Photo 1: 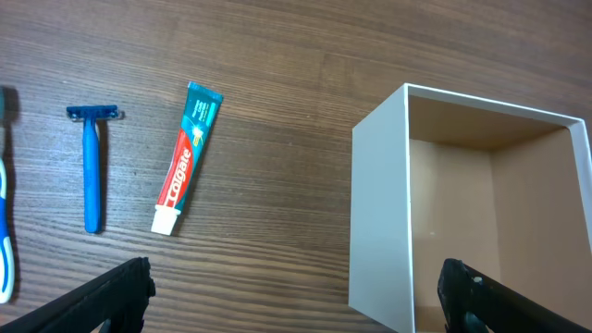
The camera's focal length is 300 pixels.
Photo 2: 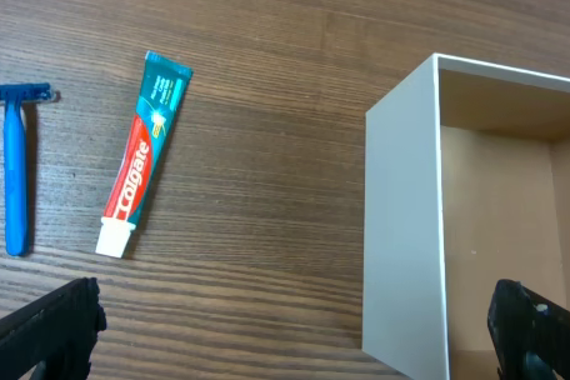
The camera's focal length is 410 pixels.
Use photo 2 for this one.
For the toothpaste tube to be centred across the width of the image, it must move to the right.
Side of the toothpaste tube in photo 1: left.
